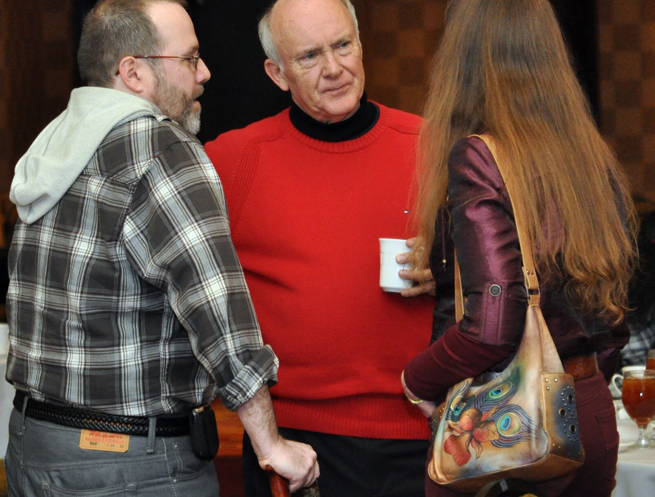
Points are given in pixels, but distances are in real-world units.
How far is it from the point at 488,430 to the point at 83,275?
69 centimetres

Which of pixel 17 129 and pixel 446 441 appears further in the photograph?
pixel 17 129

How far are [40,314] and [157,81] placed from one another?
1.50 feet

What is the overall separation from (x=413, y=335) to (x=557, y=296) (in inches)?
35.9

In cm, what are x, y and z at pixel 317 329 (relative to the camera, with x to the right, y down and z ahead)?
(-2, 16, 383)

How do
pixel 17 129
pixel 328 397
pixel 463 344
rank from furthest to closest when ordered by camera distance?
pixel 17 129 → pixel 328 397 → pixel 463 344

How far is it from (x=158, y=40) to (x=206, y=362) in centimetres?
63

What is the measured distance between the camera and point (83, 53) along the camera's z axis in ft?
10.9

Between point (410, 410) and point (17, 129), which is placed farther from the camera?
point (17, 129)

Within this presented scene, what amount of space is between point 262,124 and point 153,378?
1.19 metres

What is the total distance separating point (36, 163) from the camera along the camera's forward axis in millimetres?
3158

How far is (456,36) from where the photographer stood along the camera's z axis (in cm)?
315

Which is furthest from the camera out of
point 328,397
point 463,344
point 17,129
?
point 17,129

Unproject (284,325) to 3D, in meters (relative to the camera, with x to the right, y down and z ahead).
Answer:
(-0.09, 0.15, 3.87)

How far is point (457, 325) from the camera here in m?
2.98

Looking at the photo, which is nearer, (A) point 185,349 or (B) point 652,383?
(A) point 185,349

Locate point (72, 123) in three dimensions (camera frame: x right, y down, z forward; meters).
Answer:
(-0.42, -0.21, 3.18)

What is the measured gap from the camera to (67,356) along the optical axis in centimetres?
308

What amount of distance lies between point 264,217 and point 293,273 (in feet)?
0.48

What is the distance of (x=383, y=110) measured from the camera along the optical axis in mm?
4183

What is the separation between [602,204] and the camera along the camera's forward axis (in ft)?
9.87

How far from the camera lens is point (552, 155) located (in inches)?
117

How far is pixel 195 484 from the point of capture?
314 cm
